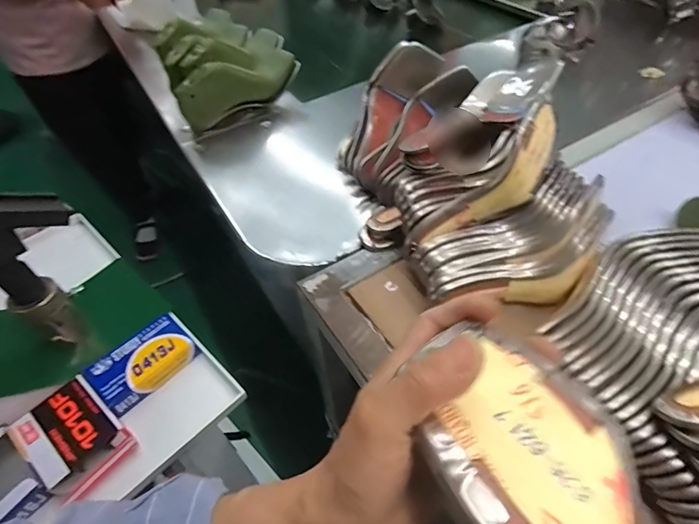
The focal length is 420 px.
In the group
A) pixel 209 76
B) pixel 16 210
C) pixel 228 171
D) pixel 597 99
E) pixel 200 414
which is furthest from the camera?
pixel 597 99

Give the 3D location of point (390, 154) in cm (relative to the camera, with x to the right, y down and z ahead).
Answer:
(5.7, -14.8, 57.4)

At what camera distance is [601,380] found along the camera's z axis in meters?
0.36

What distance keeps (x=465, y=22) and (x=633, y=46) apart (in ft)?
1.73

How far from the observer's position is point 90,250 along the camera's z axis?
0.79 m

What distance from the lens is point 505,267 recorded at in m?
0.44

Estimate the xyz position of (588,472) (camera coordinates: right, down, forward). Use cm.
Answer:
(9.5, 8.4, 16.5)

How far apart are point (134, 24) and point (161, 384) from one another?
996 millimetres

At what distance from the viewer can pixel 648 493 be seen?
0.33 metres

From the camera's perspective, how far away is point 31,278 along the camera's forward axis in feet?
1.56

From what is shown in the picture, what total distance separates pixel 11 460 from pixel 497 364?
0.55m

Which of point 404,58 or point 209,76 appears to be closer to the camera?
point 404,58

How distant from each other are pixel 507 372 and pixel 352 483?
0.09 metres

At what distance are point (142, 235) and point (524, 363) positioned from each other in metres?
1.53

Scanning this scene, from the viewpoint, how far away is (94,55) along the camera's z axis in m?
1.20

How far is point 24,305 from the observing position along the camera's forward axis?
0.48 metres

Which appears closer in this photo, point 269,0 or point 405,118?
point 405,118

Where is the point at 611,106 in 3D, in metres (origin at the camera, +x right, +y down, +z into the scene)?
(0.660, -0.393, 1.049)

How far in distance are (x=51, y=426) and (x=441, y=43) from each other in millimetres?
1151

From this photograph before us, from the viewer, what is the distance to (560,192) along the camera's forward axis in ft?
1.55

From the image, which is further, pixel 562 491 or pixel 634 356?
pixel 634 356

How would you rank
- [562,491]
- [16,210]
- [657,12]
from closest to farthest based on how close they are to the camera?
[562,491] → [16,210] → [657,12]

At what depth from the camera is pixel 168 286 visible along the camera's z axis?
1418 mm
